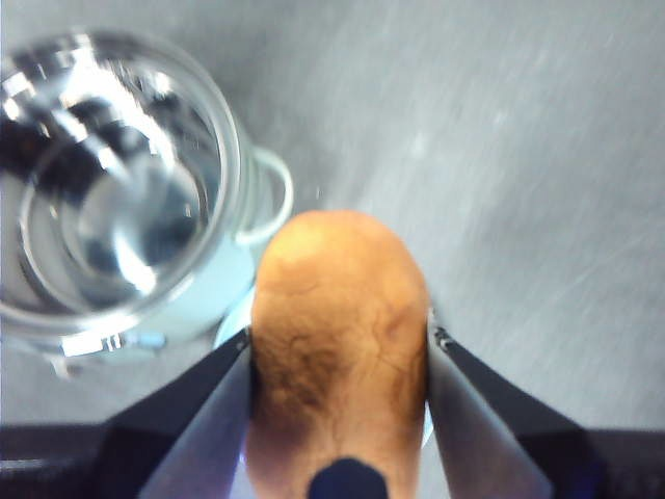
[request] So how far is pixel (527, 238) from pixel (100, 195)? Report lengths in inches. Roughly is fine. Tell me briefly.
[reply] approx 16 inches
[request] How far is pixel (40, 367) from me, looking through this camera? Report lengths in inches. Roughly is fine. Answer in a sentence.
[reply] That's 17 inches.
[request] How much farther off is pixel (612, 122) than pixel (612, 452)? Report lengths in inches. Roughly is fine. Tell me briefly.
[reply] Looks like 15 inches.
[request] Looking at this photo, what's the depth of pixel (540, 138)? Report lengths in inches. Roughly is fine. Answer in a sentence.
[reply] I'd estimate 19 inches.
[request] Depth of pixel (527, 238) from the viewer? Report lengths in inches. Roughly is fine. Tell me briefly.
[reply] Somewhere near 18 inches.
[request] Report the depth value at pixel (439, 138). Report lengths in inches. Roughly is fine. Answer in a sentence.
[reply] The camera is 19 inches from pixel (439, 138).
